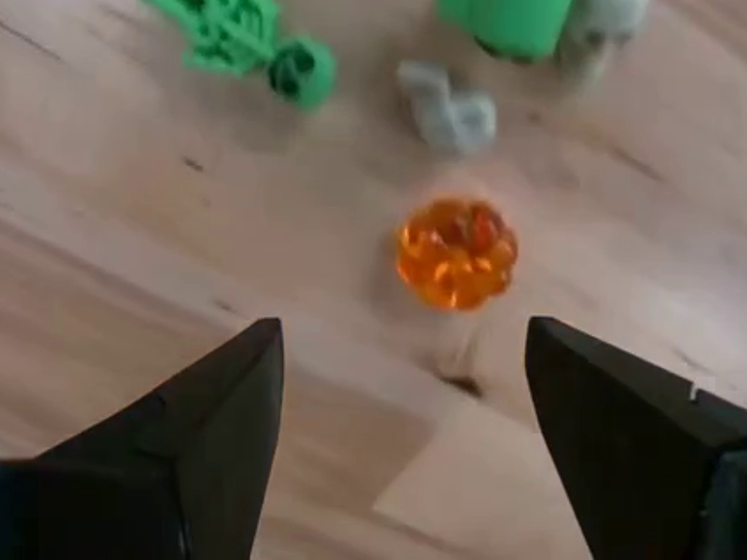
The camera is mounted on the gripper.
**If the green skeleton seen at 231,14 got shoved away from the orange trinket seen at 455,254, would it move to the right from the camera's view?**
no

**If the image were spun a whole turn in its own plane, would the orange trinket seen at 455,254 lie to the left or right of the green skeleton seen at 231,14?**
right

